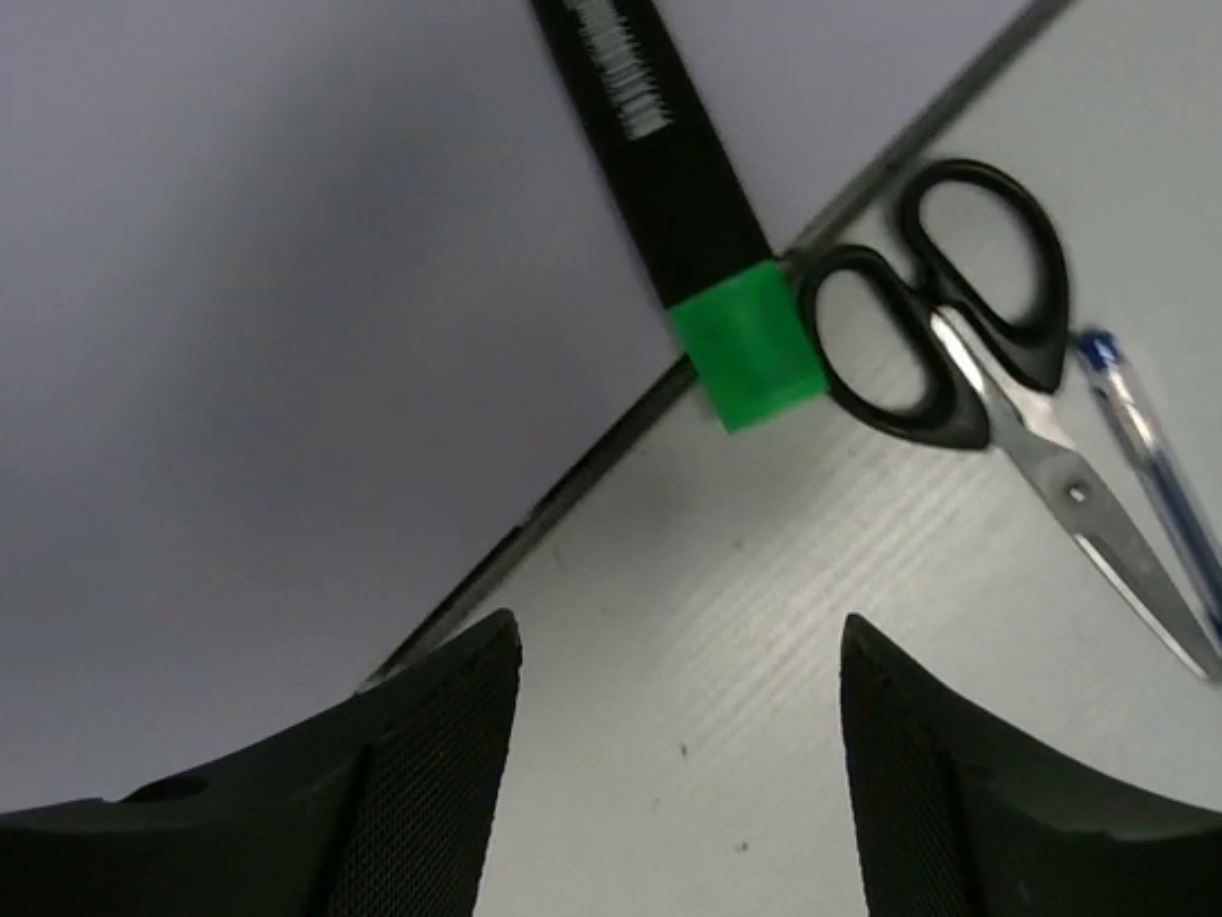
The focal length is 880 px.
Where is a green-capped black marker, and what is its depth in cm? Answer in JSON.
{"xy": [676, 184], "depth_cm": 19.0}
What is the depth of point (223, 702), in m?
0.234
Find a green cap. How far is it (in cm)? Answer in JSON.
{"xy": [741, 330], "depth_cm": 19.6}
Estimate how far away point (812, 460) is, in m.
0.223
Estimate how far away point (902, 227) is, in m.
0.203
